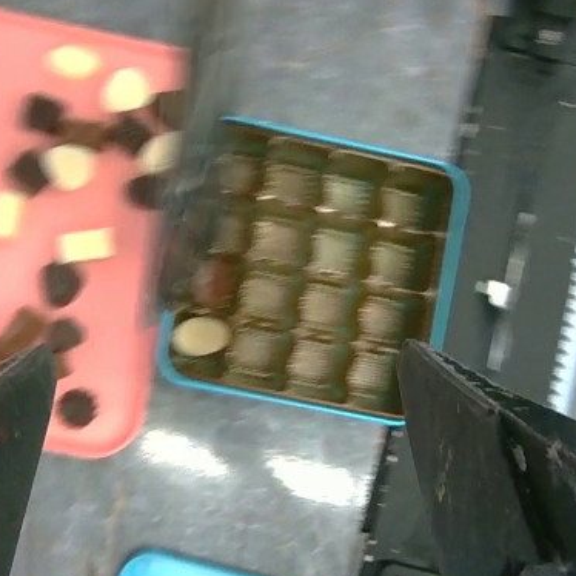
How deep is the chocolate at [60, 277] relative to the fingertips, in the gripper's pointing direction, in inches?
I'd say 7.7 in.
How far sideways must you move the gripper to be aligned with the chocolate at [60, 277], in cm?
My estimate is 12.0 cm to the left.
